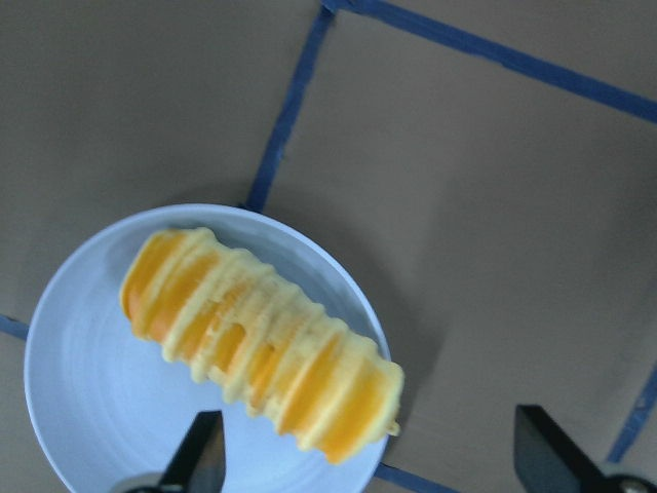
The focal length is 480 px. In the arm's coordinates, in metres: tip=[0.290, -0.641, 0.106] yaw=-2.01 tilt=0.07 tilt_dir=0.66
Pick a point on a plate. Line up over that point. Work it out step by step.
Plate: pixel (113, 410)
Where the gripper would land: (366, 368)
Error right in the picture ≈ -0.148 m
Error up in the picture ≈ -0.042 m
Picture right, in the arm's axes = (cos(yaw), sin(yaw)) = (cos(-2.01), sin(-2.01)) = (-0.425, -0.905)
Picture up, in the arm's axes = (-sin(yaw), cos(yaw)) = (0.905, -0.425)
Move = error right × picture right + error up × picture up = -0.148 × (-0.425, -0.905) + (-0.042) × (0.905, -0.425) = (0.025, 0.152) m
New position = tip + move = (0.290, -0.641) + (0.025, 0.152) = (0.315, -0.489) m
Distance to move = √(0.025² + 0.152²) = 0.154 m
Lined up before moving (within 0.02 m)? 0.154 ≥ 0.02, so no
